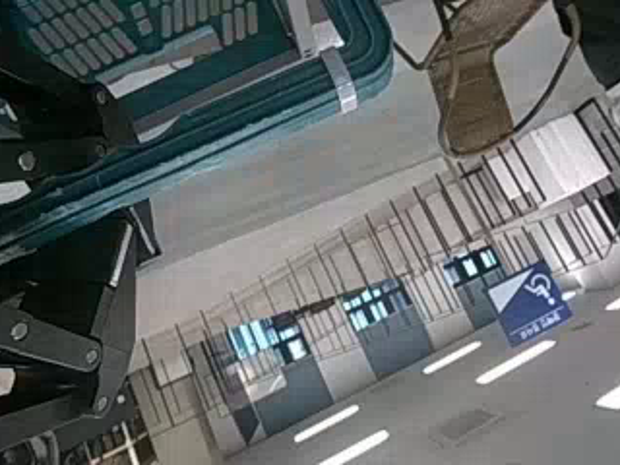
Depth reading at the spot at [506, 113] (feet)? 5
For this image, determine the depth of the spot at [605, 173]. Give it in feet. 15
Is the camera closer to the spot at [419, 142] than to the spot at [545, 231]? yes
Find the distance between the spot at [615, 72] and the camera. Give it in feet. 5
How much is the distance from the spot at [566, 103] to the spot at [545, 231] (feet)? 7
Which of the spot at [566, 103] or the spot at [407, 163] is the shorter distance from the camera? spot at [407, 163]
